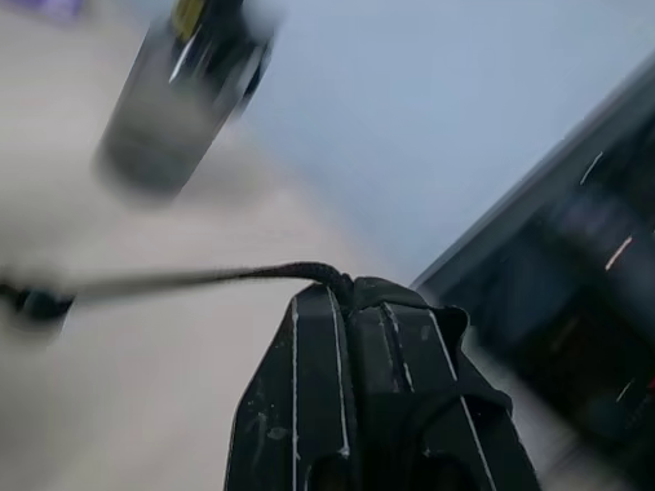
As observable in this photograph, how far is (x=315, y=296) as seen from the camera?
0.281 ft

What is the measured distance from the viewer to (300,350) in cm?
7.1

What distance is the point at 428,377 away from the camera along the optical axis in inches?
2.66

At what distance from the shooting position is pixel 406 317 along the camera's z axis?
0.08 meters

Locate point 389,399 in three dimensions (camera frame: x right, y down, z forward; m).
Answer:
(0.008, 0.020, 0.065)

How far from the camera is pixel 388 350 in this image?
0.235ft

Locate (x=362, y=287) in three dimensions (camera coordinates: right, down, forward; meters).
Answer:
(0.006, 0.008, 0.094)

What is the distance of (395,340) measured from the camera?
0.07 metres

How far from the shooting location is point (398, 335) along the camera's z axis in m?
0.07

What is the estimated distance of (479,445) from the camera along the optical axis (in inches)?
2.43

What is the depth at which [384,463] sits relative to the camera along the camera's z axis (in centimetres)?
6.2

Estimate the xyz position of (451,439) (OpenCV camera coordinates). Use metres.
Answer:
(0.014, 0.023, 0.061)
